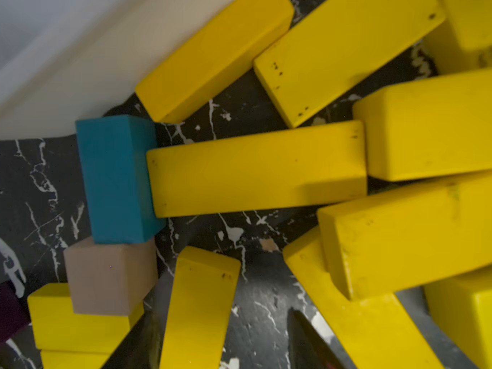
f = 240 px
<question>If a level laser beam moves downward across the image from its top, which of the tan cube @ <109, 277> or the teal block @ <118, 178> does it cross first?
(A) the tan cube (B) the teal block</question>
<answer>B</answer>
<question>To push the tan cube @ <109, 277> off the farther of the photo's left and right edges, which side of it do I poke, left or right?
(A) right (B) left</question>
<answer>B</answer>
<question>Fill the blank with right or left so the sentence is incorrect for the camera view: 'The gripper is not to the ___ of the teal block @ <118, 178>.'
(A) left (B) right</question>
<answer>B</answer>
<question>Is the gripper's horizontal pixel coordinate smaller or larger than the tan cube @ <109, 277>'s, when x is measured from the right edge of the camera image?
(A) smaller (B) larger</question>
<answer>A</answer>
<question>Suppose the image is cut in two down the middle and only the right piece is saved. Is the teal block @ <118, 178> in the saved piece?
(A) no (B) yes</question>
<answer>A</answer>
